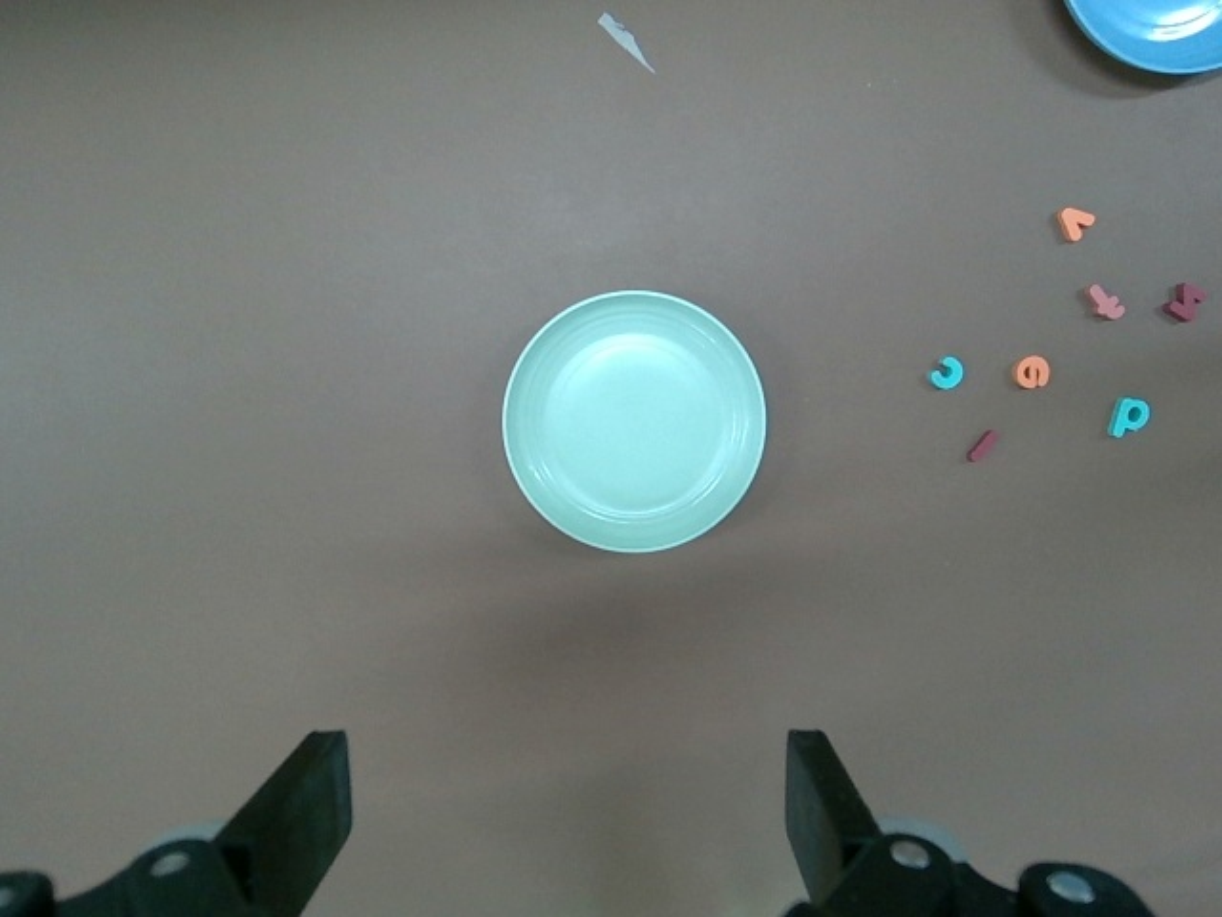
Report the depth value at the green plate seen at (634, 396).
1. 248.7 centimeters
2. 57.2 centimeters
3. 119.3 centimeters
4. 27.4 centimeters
2
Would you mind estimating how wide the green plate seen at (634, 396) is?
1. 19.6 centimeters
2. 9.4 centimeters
1
